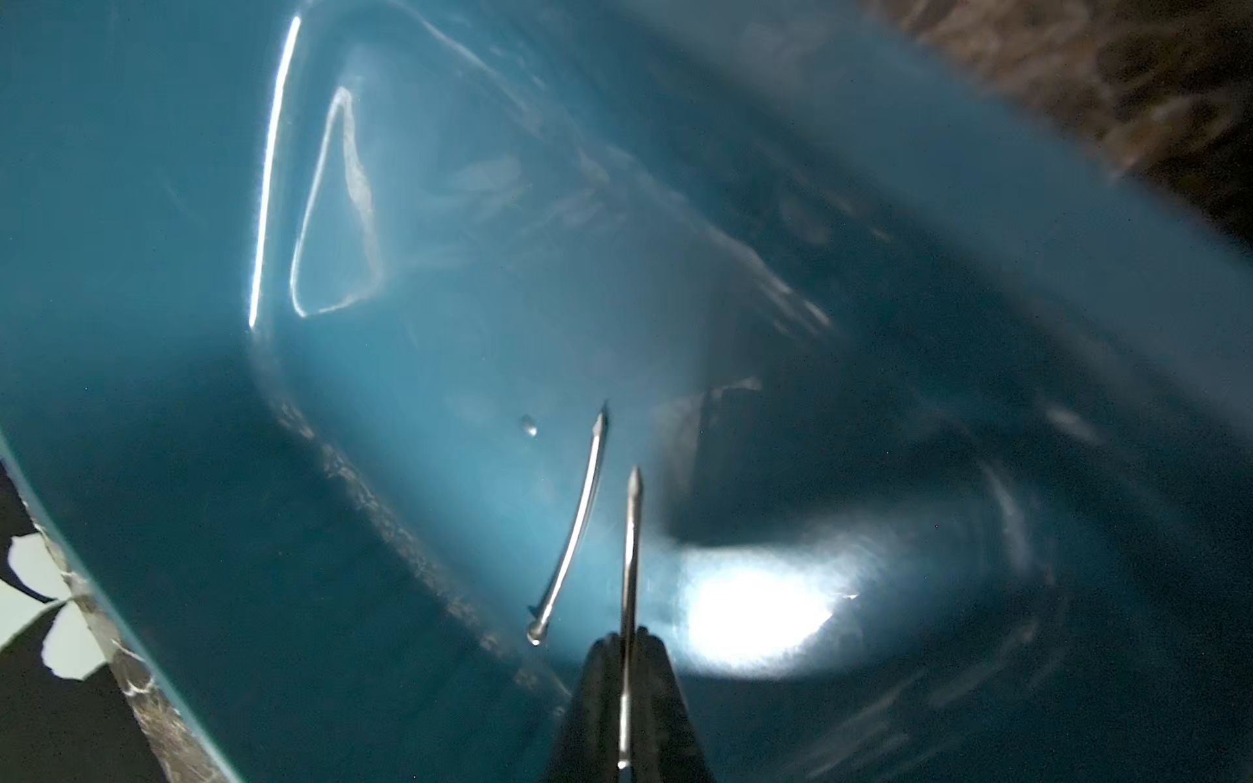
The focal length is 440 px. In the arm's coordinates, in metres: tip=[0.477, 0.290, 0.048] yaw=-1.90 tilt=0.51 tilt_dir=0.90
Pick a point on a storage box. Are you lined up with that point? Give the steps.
Storage box: at (406, 339)
Spot straight below the gripper: (664, 586)
Gap right in the picture ≈ -0.082 m
Gap up in the picture ≈ 0.054 m
Picture right, in the arm's axes = (cos(yaw), sin(yaw)) = (cos(-1.90), sin(-1.90)) = (-0.323, -0.946)
Picture up, in the arm's axes = (-sin(yaw), cos(yaw)) = (0.946, -0.323)
Move = gap right × picture right + gap up × picture up = -0.082 × (-0.323, -0.946) + 0.054 × (0.946, -0.323) = (0.078, 0.060) m
Goal = tip + move = (0.477, 0.290) + (0.078, 0.060) = (0.555, 0.350) m
Length of the move = √(0.078² + 0.060²) = 0.098 m
Lined up (within 0.02 m)? 0.098 ≥ 0.02, so no
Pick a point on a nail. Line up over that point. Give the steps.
Nail: at (631, 542)
Spot straight below the gripper: (664, 586)
Gap right in the picture ≈ -0.009 m
Gap up in the picture ≈ 0.010 m
Picture right, in the arm's axes = (cos(yaw), sin(yaw)) = (cos(-1.90), sin(-1.90)) = (-0.323, -0.946)
Picture up, in the arm's axes = (-sin(yaw), cos(yaw)) = (0.946, -0.323)
Move = gap right × picture right + gap up × picture up = -0.009 × (-0.323, -0.946) + 0.010 × (0.946, -0.323) = (0.012, 0.005) m
Goal = tip + move = (0.477, 0.290) + (0.012, 0.005) = (0.489, 0.295) m
Length of the move = √(0.012² + 0.005²) = 0.013 m
Lined up before the move (within 0.02 m)? 0.013 < 0.02, so yes
